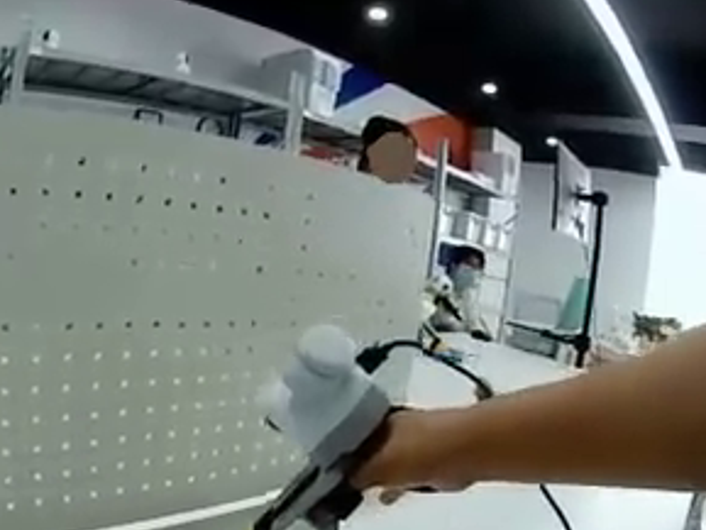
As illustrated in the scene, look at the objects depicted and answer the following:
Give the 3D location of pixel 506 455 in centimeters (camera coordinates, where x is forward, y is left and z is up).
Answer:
(28.4, -9.7, -10.5)

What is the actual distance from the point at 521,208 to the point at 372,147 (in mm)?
4227

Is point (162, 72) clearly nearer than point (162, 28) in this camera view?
Yes

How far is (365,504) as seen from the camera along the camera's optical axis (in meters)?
0.56

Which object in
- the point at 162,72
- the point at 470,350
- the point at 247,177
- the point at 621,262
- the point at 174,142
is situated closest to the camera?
the point at 174,142

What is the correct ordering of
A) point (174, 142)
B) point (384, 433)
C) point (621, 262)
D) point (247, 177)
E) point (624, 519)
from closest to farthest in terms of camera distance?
point (384, 433)
point (174, 142)
point (247, 177)
point (624, 519)
point (621, 262)

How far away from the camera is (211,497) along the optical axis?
47.0 centimetres

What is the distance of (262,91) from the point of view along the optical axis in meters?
3.24

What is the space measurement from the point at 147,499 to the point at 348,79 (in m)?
4.05

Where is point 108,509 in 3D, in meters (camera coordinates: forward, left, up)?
(0.386, 0.212, -0.217)

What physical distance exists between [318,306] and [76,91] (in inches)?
100.81

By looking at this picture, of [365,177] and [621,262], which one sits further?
[621,262]

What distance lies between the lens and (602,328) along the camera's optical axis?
359.7 cm

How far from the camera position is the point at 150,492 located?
1.366ft

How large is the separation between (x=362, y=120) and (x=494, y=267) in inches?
72.65

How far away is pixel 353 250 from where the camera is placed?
0.57 m

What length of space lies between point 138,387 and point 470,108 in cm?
530.3

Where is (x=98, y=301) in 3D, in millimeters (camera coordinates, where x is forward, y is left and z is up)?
(368, 197, -25)

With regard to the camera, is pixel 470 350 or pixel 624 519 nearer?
pixel 624 519

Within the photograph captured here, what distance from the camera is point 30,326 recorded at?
0.33 metres

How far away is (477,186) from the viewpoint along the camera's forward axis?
4535 mm

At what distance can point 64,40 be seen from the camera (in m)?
2.40

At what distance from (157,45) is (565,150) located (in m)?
2.33
